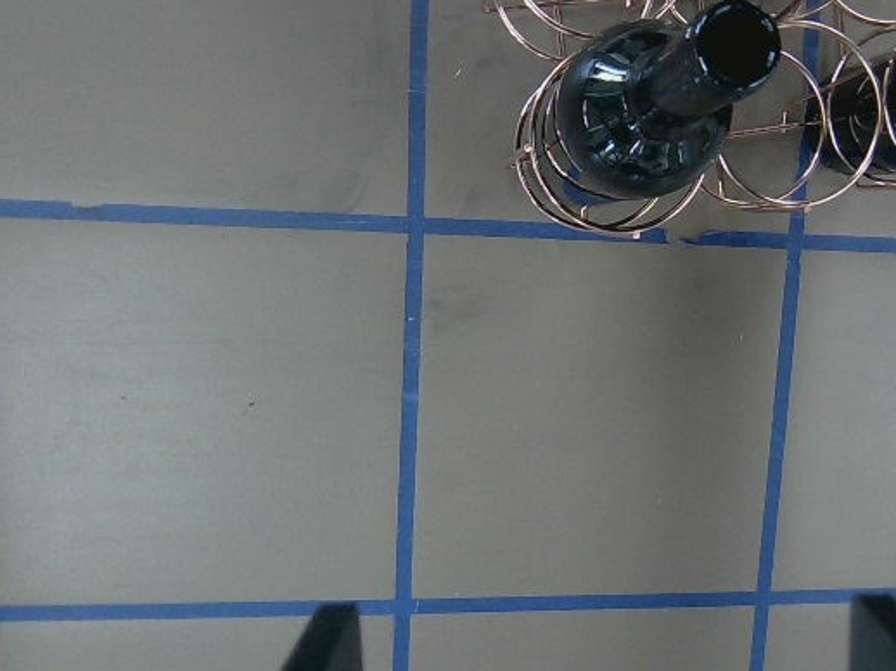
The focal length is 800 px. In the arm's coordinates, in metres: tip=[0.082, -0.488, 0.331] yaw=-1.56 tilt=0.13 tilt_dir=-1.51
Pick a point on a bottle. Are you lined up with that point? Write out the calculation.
Bottle: pixel (649, 92)
Going straight down, the gripper lands at: (491, 371)
Error right in the image ≈ 0.046 m
Error up in the image ≈ 0.129 m
Image right, in the arm's axes = (cos(yaw), sin(yaw)) = (cos(-1.56), sin(-1.56)) = (0.011, -1.000)
Image up, in the arm's axes = (-sin(yaw), cos(yaw)) = (1.000, 0.011)
Move = error right × image right + error up × image up = 0.046 × (0.011, -1.000) + 0.129 × (1.000, 0.011) = (0.130, -0.045) m
Goal = tip + move = (0.082, -0.488) + (0.130, -0.045) = (0.212, -0.533) m
Distance to move = √(0.130² + (-0.045)²) = 0.138 m
Lined up (within 0.02 m)? 0.138 ≥ 0.02, so no
